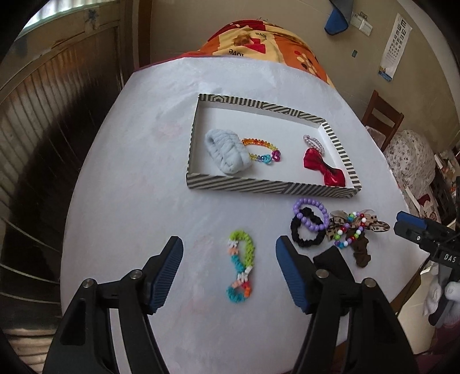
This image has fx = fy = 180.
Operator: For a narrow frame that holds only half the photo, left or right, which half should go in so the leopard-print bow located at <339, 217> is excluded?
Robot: left
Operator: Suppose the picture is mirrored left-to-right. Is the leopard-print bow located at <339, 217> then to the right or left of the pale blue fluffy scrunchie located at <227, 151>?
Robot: left
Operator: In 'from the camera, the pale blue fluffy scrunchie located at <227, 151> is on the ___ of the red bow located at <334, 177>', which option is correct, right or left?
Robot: left
